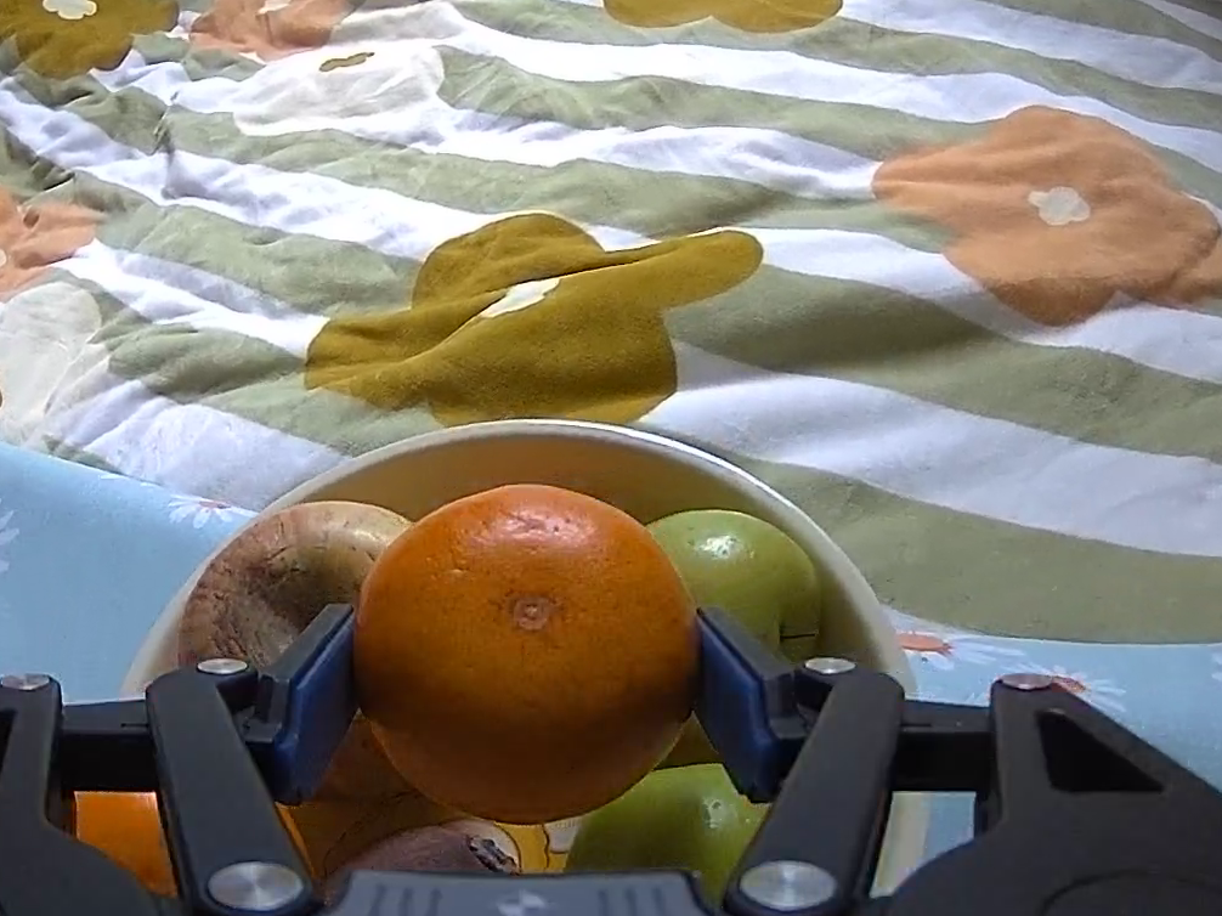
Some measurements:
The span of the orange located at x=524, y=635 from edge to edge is 48 mm.
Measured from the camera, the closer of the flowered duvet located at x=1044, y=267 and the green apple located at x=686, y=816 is the green apple.
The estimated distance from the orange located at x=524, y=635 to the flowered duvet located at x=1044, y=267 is 559 mm.
